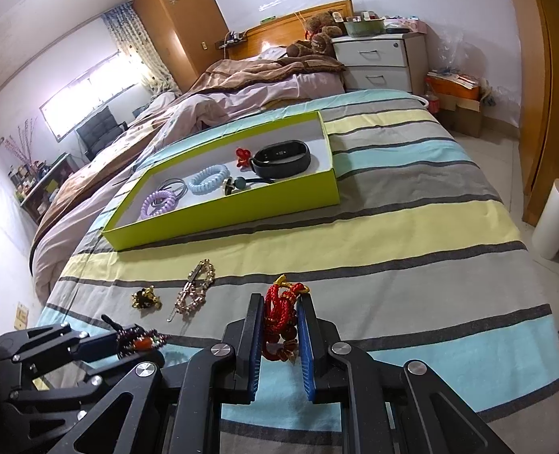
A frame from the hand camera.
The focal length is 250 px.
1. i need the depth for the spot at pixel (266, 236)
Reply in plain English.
Roughly 20.3 cm from the viewpoint.
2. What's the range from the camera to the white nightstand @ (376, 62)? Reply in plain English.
Close to 94.8 cm.
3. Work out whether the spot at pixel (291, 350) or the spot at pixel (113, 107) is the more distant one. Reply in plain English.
The spot at pixel (113, 107) is further.
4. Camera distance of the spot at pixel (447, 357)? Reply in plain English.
Approximately 9.3 cm.
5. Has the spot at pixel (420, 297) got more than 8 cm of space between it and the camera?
Yes.
